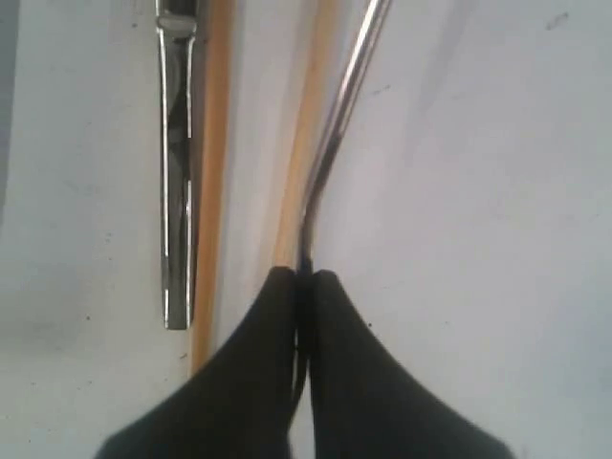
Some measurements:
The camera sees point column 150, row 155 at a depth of 6.1 in.
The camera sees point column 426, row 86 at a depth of 6.1 in.
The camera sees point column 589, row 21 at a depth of 6.0 in.
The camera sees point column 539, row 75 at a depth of 6.2 in.
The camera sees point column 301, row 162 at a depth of 6.4 in.
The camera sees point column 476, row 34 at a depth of 6.0 in.
